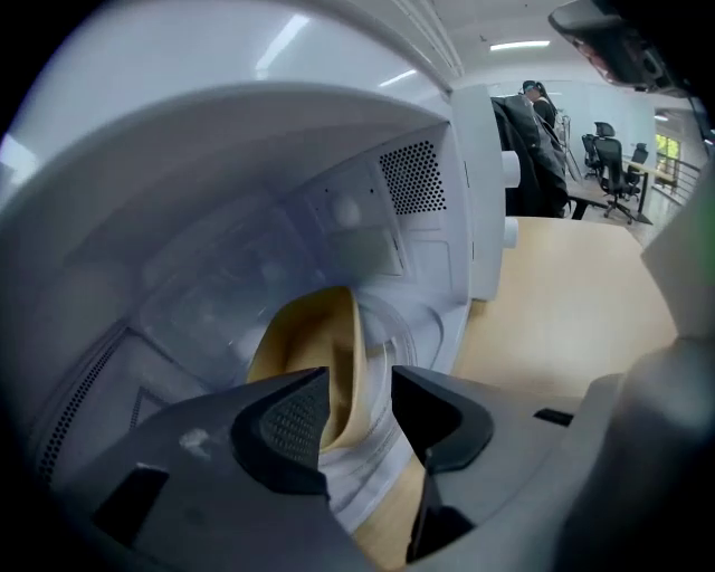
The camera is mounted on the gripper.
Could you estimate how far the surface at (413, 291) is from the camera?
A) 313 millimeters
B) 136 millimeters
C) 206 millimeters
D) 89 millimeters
C
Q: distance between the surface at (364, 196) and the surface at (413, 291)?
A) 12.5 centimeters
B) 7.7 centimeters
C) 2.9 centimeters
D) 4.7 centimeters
A
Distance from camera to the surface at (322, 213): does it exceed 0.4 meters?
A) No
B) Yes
A
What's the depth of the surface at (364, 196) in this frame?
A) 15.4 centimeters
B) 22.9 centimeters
A
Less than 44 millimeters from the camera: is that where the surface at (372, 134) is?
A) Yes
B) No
B
